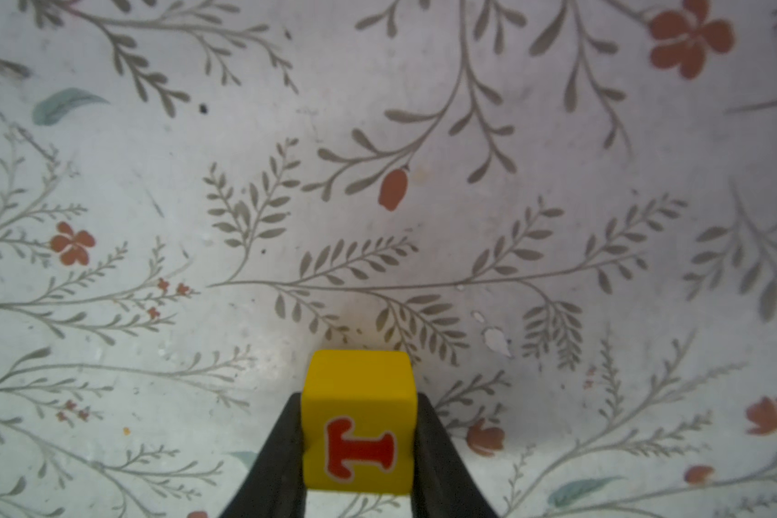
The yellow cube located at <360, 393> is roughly 2.9 centimetres across.
